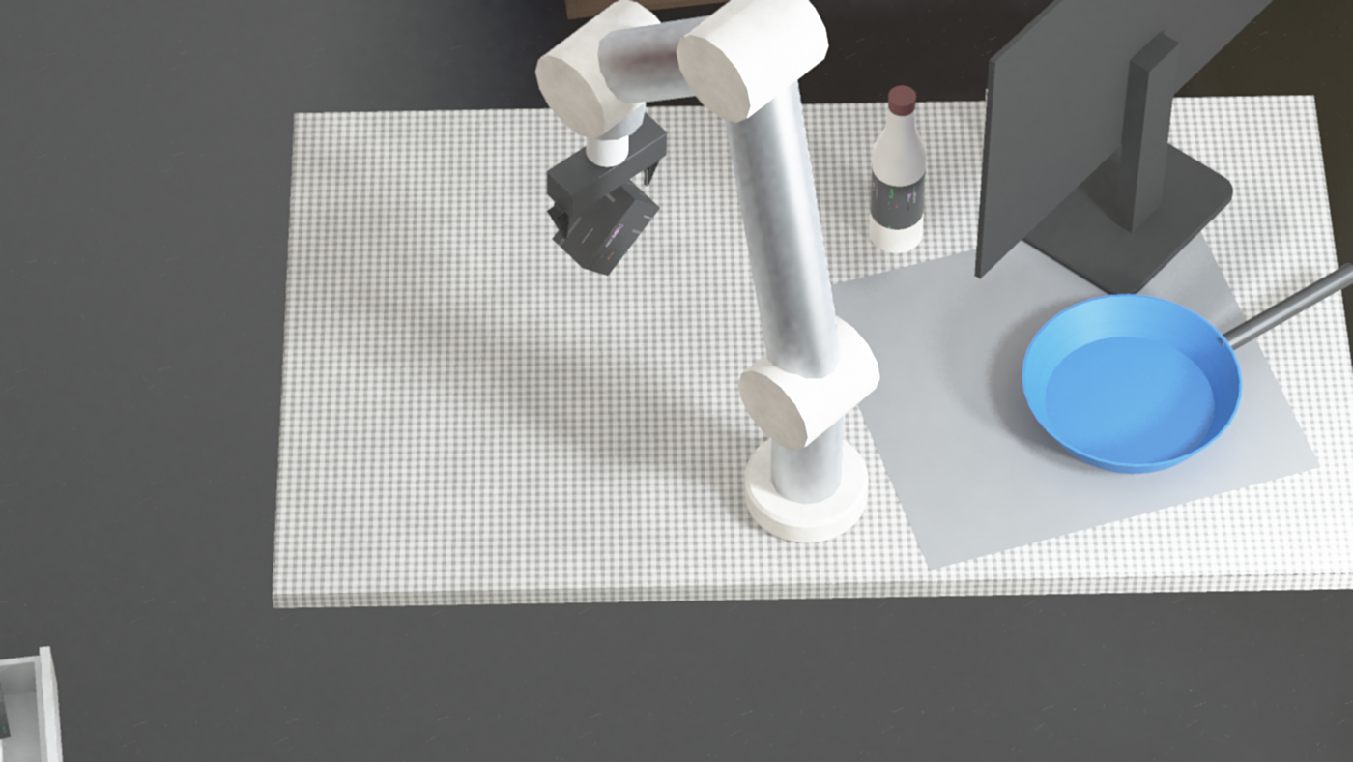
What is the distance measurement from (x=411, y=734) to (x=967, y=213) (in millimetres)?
1052

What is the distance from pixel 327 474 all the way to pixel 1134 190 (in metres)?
0.955

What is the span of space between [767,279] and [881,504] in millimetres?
396

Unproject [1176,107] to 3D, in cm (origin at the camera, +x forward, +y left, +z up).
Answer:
(529.0, -57.9, 31.6)

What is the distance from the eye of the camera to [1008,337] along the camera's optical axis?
199.99 inches

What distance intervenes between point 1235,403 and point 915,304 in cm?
38.6

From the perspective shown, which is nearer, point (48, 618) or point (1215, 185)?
point (1215, 185)

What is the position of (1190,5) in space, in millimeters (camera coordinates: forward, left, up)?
(5013, -564, 412)

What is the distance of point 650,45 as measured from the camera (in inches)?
179.66

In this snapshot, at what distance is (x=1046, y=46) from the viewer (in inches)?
187.34

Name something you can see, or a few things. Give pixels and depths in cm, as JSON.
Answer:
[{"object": "box", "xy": [608, 228], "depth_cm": 487.8}, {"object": "pan", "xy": [1145, 376], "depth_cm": 503.8}]

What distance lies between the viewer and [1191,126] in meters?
5.273

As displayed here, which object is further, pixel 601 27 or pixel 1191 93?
pixel 1191 93

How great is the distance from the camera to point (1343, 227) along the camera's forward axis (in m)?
6.215

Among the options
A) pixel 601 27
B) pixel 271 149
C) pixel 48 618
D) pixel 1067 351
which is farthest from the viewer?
pixel 271 149

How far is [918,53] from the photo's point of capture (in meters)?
6.419

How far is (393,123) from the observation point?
528.4 centimetres

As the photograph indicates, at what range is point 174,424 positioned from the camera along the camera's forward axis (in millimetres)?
6017
